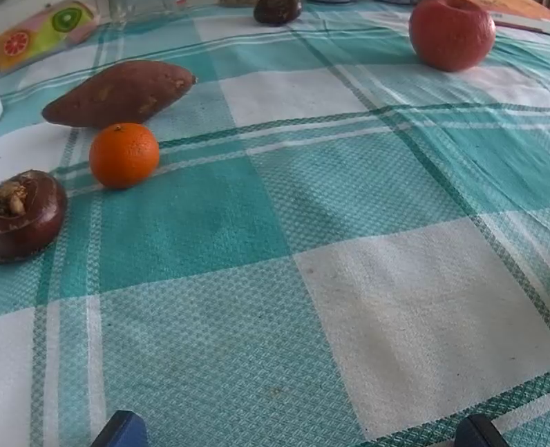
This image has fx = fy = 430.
So how much further back is pixel (38, 98) than pixel (326, 164), then (inches)? Digits only. Answer: 4.1
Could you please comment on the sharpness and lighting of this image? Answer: The image is somewhat soft and grainy, with muted, fairly even light.
Tell which is farther away: the chestnut-brown bulb at (21, 217) or the sweet potato at (120, 92). Answer: sweet potato
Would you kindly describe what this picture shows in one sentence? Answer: Several pieces of produce and a few other items are spread out on a table covered with a teal and white checked cloth, with the dark tips of a gripper at the bottom edge.
Work out whether pixel (110, 320) or pixel (404, 211) is the more distant one. Answer: pixel (404, 211)
Tell me which of pixel (58, 7) and the red apple at (452, 32) sits nearer to the lens. Answer: red apple at (452, 32)
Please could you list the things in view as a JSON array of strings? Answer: ["teal and white checked tablecloth", "sweet potato", "small orange citrus fruit", "red apple", "shiny brown bulb-shaped object at the left edge", "dark brown rounded object at the back", "colourful packet with fruit pictures", "gripper tips"]
